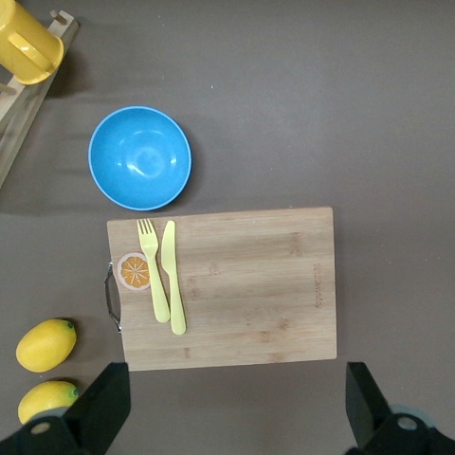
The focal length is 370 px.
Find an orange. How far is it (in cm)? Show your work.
Location: (133, 269)
Edges: (133, 252), (133, 289)
Size in pixels = 289 - 252 = 37 px
Real size: about 5.6 cm
Depth = focal length * real size / size in pixels = 370 * 5.6 / 37 = 56.0 cm
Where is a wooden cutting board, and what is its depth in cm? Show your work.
Location: (257, 269)
Edges: (119, 295), (334, 283)
Size in pixels = sqrt((334 - 119)^2 + (295 - 283)^2) = 215 px
Real size: about 32.2 cm
Depth = focal length * real size / size in pixels = 370 * 32.2 / 215 = 55.4 cm
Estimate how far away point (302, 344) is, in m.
0.564
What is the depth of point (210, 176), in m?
0.537
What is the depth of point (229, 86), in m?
0.518
